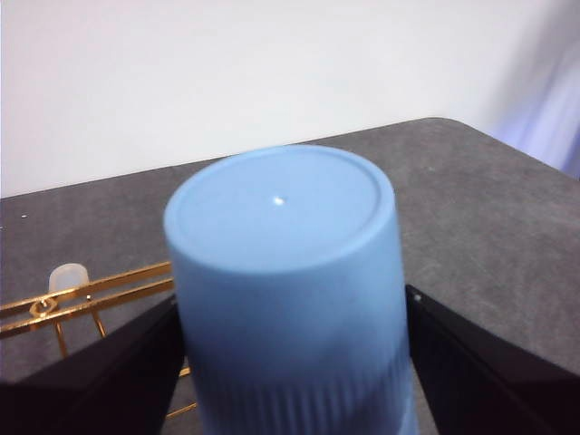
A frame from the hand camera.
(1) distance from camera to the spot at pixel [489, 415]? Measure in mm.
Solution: 84
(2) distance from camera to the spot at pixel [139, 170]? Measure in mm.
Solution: 613
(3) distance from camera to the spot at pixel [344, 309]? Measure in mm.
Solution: 88
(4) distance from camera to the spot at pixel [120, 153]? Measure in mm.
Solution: 585
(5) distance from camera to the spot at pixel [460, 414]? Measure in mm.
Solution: 96
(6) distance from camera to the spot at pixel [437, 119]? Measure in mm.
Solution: 823
